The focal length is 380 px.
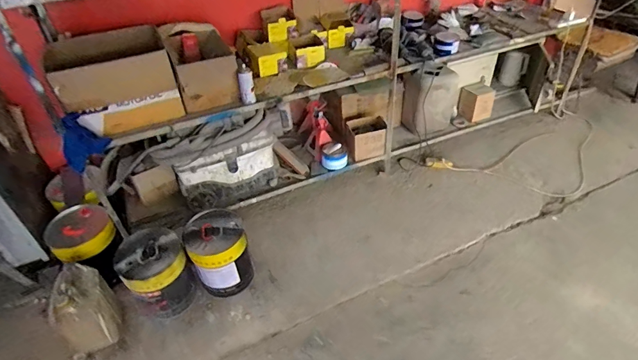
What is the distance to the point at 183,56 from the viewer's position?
6.987 ft

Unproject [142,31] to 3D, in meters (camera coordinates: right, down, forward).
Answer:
(-0.785, -0.660, 1.693)

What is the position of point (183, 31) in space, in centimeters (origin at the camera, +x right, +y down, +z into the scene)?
(-62.4, -68.7, 176.2)

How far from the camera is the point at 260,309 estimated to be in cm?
171.9

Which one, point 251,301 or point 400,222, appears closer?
point 251,301

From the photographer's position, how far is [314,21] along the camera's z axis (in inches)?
87.29

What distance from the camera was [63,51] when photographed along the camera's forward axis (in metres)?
1.492

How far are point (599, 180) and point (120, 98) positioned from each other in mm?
2632

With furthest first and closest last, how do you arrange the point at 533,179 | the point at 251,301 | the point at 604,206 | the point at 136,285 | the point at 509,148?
the point at 509,148, the point at 533,179, the point at 604,206, the point at 251,301, the point at 136,285

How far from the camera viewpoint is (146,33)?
1.711m

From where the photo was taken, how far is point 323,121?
2337mm

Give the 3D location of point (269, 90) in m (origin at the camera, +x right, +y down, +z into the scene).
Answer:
(-0.251, -0.454, 1.948)

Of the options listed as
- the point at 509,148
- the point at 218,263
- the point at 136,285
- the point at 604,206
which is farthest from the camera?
the point at 509,148

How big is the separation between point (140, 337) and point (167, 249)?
389mm

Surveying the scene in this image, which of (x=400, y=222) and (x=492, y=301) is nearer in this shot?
(x=492, y=301)

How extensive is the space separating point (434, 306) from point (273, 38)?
5.120 feet

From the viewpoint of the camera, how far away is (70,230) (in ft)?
5.112

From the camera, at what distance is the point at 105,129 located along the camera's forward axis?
4.815 feet

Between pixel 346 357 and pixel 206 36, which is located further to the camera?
pixel 206 36

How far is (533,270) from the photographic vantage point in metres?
1.833

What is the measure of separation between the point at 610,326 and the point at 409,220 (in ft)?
3.257

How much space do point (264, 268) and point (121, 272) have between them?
2.153ft

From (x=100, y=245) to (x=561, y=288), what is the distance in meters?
2.047
